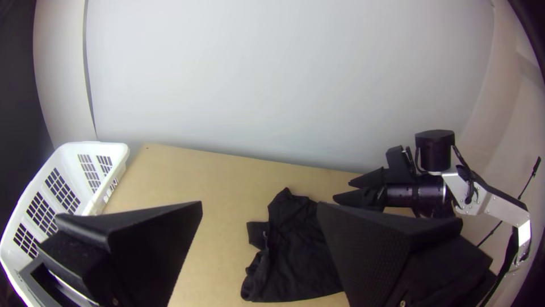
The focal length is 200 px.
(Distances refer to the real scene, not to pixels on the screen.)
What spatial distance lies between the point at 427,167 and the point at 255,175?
0.433m

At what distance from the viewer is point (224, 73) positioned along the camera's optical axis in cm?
55.6

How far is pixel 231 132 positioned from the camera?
674 mm

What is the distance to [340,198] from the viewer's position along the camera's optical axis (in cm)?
32.8

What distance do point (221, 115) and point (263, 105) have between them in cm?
14.5

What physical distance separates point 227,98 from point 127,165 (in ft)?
1.234

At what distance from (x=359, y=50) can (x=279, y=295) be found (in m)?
0.672

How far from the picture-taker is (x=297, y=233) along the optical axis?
0.402 meters

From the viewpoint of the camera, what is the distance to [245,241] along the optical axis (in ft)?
1.268

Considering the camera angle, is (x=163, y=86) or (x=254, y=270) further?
(x=163, y=86)

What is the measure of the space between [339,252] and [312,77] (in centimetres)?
56.8

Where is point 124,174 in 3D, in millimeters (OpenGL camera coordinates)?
(-373, -47, -449)

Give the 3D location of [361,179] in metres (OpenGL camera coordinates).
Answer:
(0.220, -0.049, -0.375)

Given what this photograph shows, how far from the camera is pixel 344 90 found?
56.7cm

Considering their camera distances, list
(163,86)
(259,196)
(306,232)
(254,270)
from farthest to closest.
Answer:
1. (163,86)
2. (259,196)
3. (306,232)
4. (254,270)

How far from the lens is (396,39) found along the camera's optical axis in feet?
1.438

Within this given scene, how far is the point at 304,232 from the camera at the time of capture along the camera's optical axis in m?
0.408

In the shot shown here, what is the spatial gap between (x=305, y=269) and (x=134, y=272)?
0.383 meters

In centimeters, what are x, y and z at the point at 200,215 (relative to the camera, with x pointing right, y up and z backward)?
(-3.3, -3.3, -10.4)

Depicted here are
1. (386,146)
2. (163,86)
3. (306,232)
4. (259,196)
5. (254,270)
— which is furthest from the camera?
(386,146)

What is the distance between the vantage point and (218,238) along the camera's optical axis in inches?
14.86

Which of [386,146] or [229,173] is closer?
[229,173]

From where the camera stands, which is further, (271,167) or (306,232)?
(271,167)
